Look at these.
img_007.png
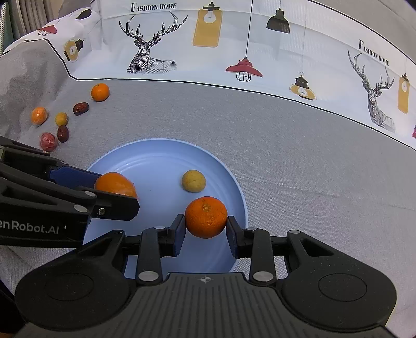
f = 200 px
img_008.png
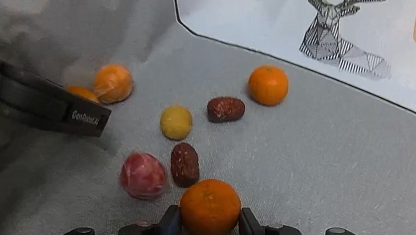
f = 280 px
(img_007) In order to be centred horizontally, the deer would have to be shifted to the right.
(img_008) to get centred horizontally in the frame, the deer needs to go left.
